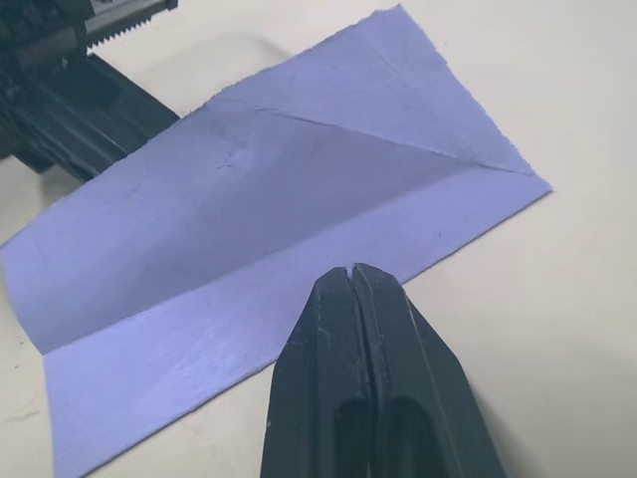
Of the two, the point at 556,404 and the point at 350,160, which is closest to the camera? The point at 556,404 is the nearer one.
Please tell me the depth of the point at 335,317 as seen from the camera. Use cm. About 6.9 centimeters.
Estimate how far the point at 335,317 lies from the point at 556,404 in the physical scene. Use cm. I get 5.5 centimeters.
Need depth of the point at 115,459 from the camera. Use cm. It's roughly 8.7 centimeters from the lens.
